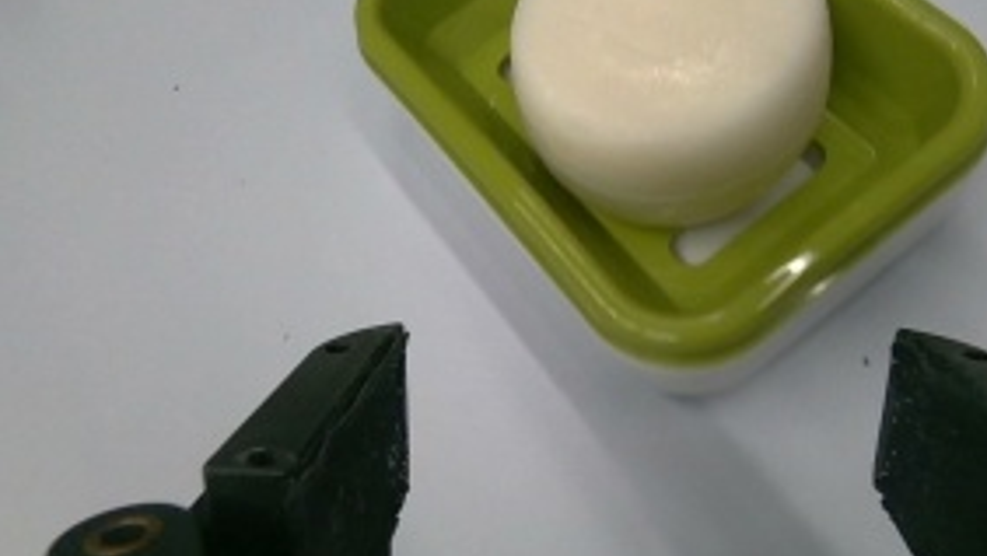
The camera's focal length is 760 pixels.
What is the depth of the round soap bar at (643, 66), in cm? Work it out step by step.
Physical size ≈ 6.2 cm
Endpoints: (512, 66), (831, 66)
Apparent size = 831 - 512 = 319 px
Distance from the camera = focal length · physical size / apparent size = 760 · 6.2 / 319 = 14.8 cm
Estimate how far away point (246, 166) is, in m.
0.218
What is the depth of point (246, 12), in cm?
24.0
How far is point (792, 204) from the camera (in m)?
0.170
